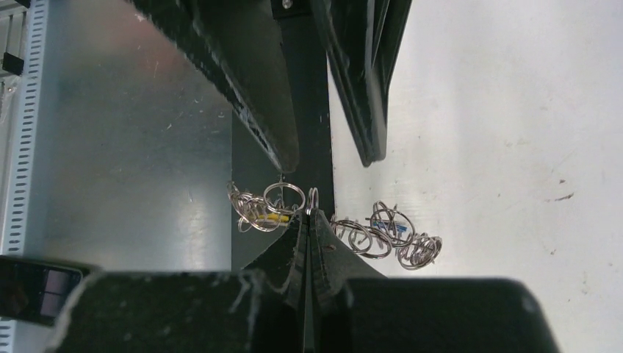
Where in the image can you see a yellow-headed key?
[275, 216]

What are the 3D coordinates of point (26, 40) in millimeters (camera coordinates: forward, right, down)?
(517, -469, -227)

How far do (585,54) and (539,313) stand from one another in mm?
415

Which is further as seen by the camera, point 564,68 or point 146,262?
point 146,262

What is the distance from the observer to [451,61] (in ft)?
1.162

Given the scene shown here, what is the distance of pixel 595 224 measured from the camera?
0.299 m

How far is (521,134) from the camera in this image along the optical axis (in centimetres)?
32.6

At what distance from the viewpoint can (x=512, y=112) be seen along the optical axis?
331mm

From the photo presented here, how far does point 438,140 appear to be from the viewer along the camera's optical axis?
1.131 ft

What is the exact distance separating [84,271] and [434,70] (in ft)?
1.674

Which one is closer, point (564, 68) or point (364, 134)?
point (364, 134)

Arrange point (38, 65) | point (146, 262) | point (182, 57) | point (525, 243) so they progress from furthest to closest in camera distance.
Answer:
point (38, 65)
point (182, 57)
point (146, 262)
point (525, 243)

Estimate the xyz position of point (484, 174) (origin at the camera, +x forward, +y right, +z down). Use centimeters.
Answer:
(32.9, 17.9, -0.5)

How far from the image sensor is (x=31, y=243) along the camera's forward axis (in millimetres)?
454

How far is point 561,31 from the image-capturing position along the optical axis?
332mm

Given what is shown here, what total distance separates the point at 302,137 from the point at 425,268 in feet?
0.658

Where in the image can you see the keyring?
(383, 235)

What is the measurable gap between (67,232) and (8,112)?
238 millimetres

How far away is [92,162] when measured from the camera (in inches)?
17.72
